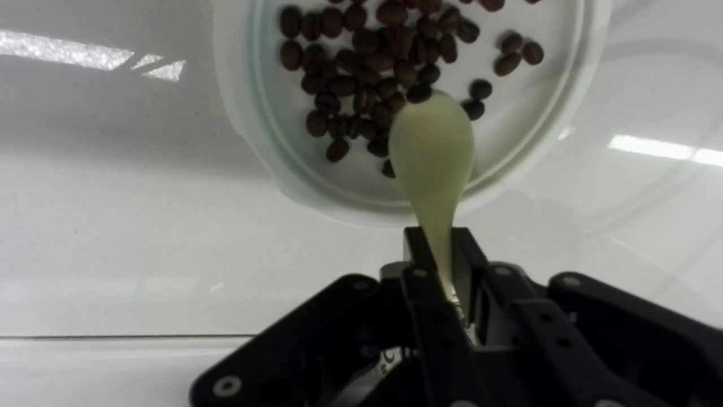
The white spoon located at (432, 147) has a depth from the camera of 170 mm.
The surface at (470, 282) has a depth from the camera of 138 mm.
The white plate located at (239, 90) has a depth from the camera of 151 mm.
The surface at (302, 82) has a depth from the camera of 158 mm.
